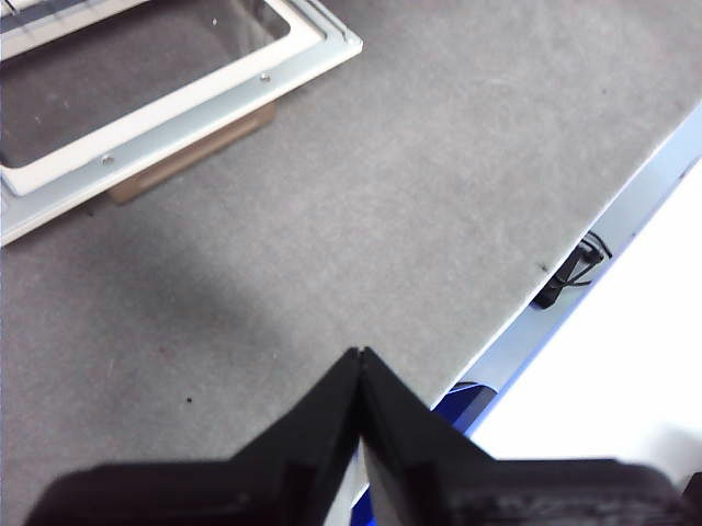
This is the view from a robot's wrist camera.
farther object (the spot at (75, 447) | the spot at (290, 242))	The spot at (290, 242)
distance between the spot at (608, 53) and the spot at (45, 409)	56cm
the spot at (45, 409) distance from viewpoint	29cm
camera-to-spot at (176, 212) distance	36cm
